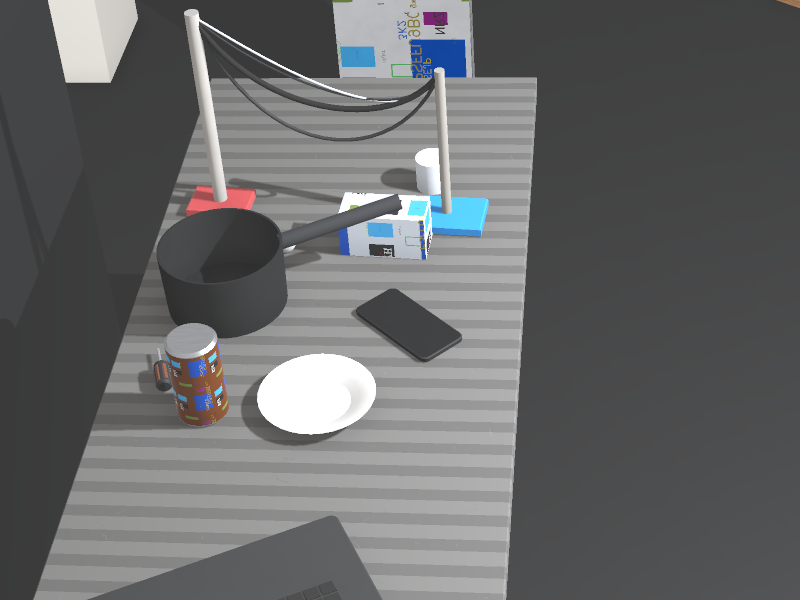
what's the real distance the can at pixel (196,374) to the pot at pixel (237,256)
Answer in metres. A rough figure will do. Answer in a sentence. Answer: The 3D distance between the can at pixel (196,374) and the pot at pixel (237,256) comes to 0.3 meters.
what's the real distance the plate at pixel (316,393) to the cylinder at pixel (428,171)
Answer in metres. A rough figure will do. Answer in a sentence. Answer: The 3D distance between the plate at pixel (316,393) and the cylinder at pixel (428,171) comes to 0.5 meters.
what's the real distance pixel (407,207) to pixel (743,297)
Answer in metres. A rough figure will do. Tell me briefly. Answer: The 3D distance between pixel (407,207) and pixel (743,297) comes to 1.4 meters.
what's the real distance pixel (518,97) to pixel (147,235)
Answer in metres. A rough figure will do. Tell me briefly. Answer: The 3D distance between pixel (518,97) and pixel (147,235) comes to 1.4 meters.
